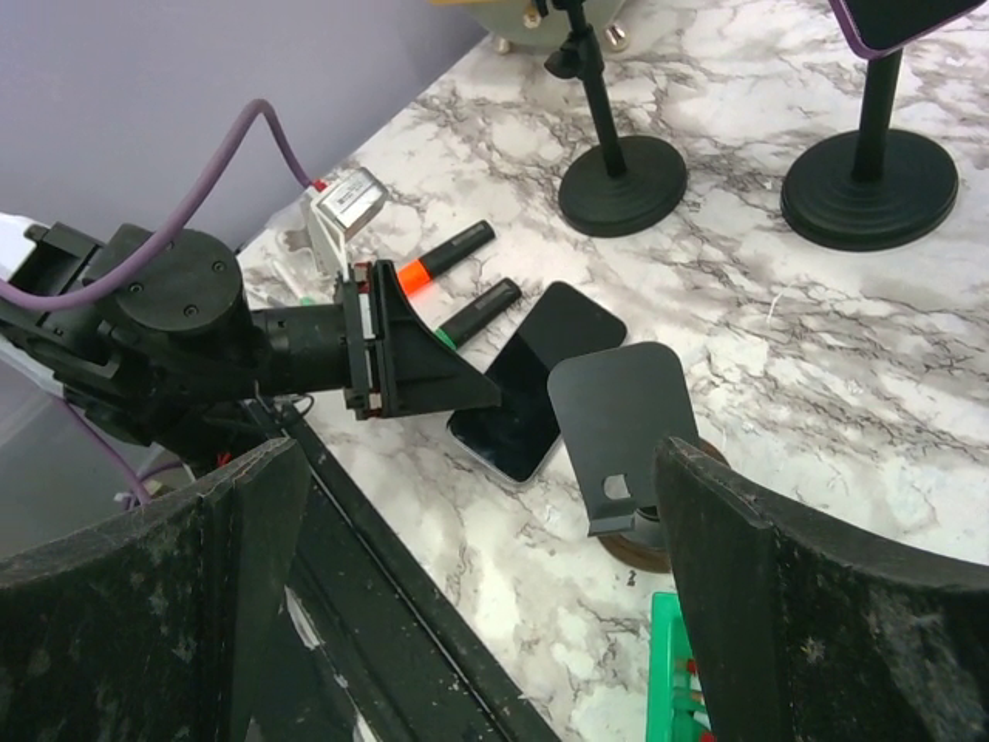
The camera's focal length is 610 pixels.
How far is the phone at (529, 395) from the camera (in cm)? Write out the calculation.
Physical size ≈ 14.9 cm
Endpoints: (482, 459), (598, 304)
Size in pixels = √((598 − 482)² + (459 − 304)²) = 194 px
Distance from the camera = focal length × physical size / size in pixels = 610 × 14.9 / 194 = 46.9 cm
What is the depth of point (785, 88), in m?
0.54
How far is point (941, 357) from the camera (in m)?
0.37
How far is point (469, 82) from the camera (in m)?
0.73
